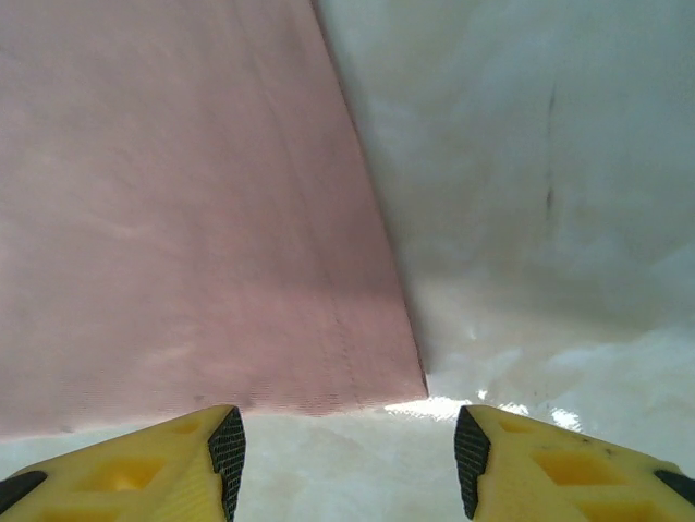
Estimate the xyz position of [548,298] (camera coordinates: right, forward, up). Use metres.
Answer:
(0.056, 0.118, -0.010)

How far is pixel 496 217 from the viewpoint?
0.116 meters

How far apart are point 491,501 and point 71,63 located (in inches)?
6.49

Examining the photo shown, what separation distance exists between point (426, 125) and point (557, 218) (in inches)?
1.67

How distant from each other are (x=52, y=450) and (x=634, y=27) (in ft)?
0.799

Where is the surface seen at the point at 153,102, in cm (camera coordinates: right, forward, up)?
(-6.0, 13.1, 4.8)

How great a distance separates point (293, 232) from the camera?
13.0cm

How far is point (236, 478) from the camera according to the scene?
0.093 meters

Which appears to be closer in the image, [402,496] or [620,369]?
[620,369]

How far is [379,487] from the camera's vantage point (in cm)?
14.3

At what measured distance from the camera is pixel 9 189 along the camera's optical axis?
0.149 m

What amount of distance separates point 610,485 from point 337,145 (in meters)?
0.098

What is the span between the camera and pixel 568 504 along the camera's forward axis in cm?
5.6

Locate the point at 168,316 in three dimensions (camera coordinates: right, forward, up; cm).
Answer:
(-6.1, 14.6, -1.9)

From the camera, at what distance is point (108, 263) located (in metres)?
0.146

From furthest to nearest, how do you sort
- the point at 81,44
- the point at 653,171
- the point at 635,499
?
the point at 81,44
the point at 653,171
the point at 635,499

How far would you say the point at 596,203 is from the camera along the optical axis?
4.32 inches

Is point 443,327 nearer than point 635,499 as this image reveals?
No

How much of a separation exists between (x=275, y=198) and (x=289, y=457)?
3.52 inches

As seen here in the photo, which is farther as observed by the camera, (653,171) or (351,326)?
(351,326)

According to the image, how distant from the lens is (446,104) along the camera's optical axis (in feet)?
0.370

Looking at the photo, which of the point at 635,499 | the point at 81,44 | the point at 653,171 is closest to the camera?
the point at 635,499

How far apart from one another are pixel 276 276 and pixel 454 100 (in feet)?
0.237
